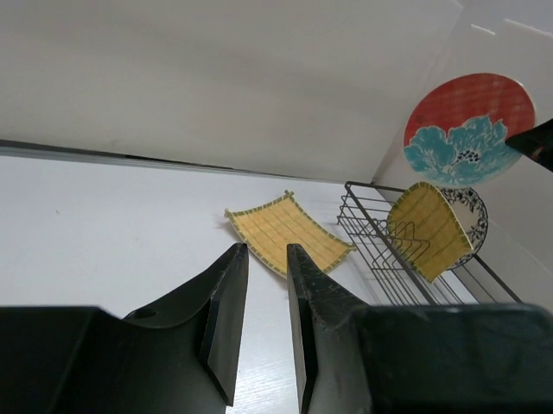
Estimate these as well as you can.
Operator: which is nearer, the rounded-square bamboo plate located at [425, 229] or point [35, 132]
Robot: point [35, 132]
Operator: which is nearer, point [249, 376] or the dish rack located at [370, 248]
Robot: point [249, 376]
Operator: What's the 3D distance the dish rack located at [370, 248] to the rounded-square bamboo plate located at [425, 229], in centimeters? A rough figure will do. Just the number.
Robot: 13
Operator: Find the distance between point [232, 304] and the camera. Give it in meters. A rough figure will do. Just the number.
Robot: 0.11
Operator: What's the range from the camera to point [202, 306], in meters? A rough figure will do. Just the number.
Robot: 0.08
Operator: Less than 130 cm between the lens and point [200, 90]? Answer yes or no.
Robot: yes
